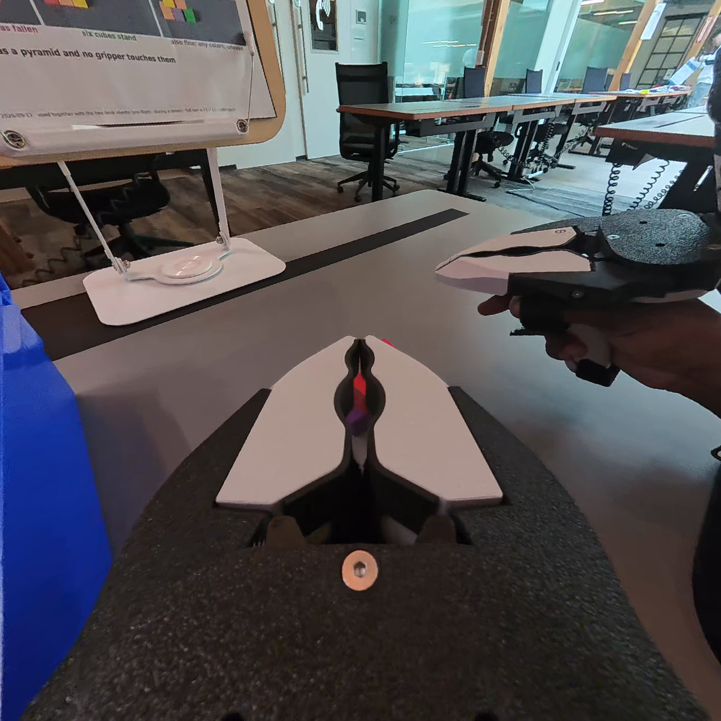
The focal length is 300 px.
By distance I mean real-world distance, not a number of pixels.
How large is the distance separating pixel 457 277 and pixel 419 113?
7.333ft

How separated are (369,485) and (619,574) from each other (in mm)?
144

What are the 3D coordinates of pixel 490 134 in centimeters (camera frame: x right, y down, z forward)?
(132.8, -229.9, 307.9)

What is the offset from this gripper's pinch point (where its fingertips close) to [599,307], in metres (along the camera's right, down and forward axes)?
(0.142, -0.023, 0.036)

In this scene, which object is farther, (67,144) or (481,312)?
(67,144)

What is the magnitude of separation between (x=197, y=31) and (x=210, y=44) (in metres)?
0.013

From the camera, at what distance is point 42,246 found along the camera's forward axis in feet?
7.110

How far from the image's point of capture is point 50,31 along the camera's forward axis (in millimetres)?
239

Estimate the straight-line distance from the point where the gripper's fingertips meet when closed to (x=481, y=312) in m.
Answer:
0.120

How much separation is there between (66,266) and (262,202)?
1.689 meters

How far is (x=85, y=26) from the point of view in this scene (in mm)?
249

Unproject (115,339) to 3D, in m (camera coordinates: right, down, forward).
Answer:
(-0.252, -0.021, 0.310)

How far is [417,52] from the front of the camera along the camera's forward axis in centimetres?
436.2

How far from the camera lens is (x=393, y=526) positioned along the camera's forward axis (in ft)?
0.595

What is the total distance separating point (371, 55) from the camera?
4452mm

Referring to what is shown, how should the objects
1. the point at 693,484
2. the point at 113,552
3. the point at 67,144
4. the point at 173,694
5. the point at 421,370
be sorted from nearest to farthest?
the point at 173,694, the point at 421,370, the point at 113,552, the point at 693,484, the point at 67,144

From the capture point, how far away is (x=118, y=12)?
25.8cm

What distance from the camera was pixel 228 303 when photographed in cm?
36.4

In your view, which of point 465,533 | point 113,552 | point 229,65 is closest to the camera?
point 465,533

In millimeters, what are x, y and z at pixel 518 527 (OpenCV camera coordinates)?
(31, 33, 59)

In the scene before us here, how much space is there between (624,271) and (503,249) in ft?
0.222

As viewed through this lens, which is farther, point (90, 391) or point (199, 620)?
point (90, 391)

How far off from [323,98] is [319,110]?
153mm

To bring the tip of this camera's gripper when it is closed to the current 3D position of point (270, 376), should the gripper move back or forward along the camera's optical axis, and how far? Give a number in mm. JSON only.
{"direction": "forward", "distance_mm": 130}

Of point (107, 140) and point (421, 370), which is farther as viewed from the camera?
point (107, 140)

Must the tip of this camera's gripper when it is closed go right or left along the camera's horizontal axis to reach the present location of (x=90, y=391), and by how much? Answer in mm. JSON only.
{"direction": "left", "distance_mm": 230}

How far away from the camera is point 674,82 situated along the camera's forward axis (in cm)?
443.1
